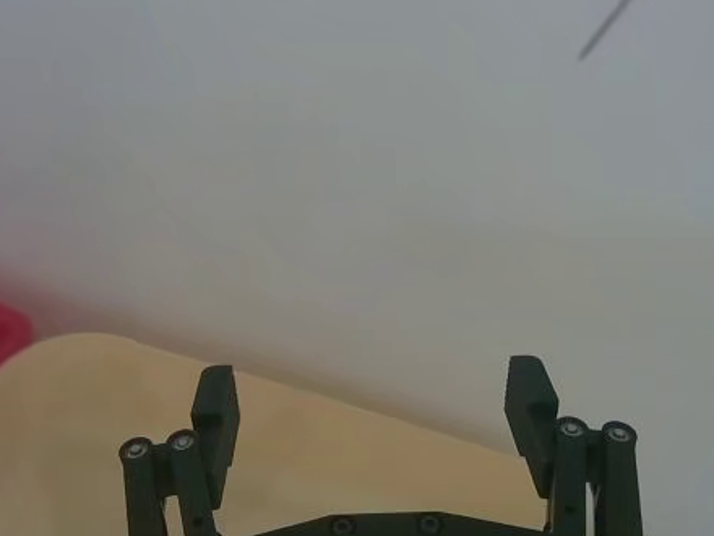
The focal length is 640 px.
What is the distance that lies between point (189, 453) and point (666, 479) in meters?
0.38

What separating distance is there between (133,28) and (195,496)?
22.5 centimetres

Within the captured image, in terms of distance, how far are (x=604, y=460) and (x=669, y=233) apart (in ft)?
0.66

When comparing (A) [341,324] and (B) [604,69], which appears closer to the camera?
(B) [604,69]

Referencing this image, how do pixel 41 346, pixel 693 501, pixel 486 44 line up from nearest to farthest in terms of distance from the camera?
pixel 486 44, pixel 41 346, pixel 693 501

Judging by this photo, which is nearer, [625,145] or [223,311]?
[625,145]

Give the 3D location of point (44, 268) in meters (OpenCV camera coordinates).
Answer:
(-0.192, 0.000, 0.386)

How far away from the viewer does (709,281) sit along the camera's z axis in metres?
0.32

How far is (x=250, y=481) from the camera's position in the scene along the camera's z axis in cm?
38.8

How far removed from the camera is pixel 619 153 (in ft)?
0.94

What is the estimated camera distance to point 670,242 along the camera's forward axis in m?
0.31

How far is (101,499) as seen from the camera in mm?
364

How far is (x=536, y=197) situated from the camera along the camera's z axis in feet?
0.99

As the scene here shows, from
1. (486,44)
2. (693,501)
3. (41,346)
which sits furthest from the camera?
(693,501)

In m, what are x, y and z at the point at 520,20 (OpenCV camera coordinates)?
(0.068, -0.103, 0.264)

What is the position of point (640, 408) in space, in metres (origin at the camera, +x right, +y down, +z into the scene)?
(0.167, 0.083, 0.378)

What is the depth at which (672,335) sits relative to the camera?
0.34m

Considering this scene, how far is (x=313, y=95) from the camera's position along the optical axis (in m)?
0.29

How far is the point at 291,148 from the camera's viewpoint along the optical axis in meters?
0.30

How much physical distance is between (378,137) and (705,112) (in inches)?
5.60

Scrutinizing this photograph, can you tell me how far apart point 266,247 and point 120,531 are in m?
0.18

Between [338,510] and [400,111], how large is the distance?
0.24m

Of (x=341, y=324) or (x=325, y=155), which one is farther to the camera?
(x=341, y=324)
